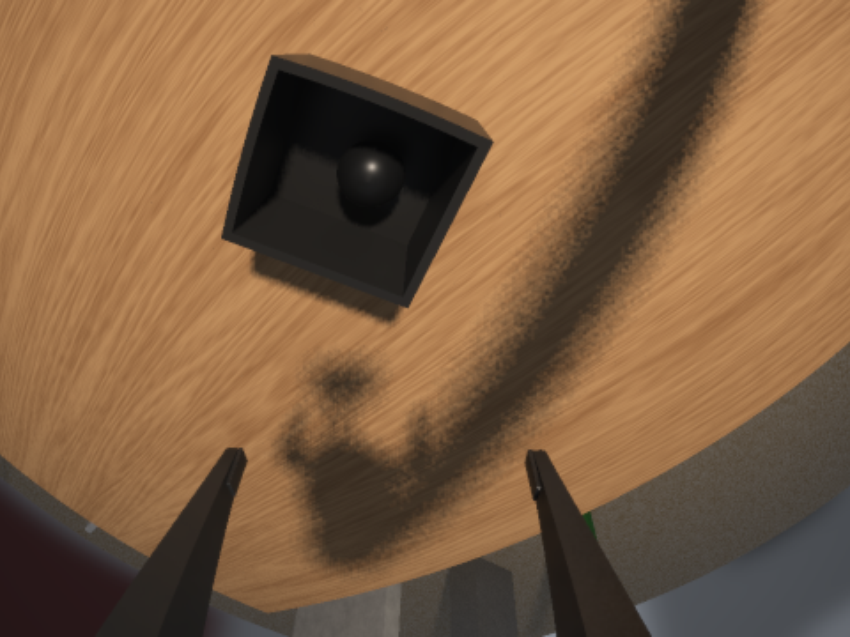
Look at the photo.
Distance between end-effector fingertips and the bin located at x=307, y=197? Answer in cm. 19.9
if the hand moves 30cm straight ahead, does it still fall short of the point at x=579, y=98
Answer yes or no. no
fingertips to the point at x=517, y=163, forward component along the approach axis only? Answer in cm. 18.7
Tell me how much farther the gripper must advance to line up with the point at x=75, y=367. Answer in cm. 20.6
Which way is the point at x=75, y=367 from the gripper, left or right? left
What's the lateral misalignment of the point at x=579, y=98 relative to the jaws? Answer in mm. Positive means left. -111
